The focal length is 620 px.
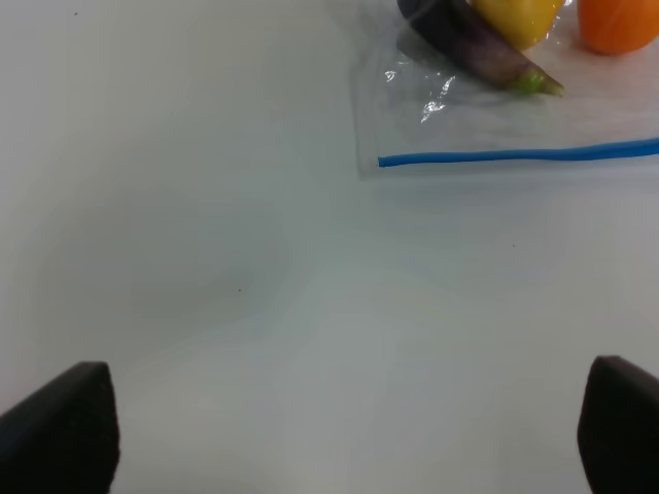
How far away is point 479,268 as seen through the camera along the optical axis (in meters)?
0.45

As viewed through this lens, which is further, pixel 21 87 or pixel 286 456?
pixel 21 87

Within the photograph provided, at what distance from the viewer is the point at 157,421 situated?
1.246ft

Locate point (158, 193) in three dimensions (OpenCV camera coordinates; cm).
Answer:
(-13.1, -3.8, 48.3)

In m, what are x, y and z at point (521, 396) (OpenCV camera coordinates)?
(0.118, 0.094, 0.385)

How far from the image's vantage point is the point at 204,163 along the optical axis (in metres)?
0.50

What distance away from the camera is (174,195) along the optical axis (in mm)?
484

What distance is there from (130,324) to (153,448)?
0.289ft

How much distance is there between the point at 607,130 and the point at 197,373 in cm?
37.7

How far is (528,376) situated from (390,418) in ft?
0.30

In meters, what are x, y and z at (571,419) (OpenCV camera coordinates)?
(0.144, 0.104, 0.375)

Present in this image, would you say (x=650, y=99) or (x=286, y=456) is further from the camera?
(x=650, y=99)

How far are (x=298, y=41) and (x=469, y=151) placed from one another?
0.20 m

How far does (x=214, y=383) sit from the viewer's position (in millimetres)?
394

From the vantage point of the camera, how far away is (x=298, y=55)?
0.57 m

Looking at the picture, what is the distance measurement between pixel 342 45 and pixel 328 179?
15.5 centimetres

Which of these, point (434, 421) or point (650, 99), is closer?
point (434, 421)

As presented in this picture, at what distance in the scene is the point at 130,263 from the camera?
448mm

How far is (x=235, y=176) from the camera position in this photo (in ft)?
1.63

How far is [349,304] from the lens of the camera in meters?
0.43

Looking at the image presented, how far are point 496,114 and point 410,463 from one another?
0.30 metres
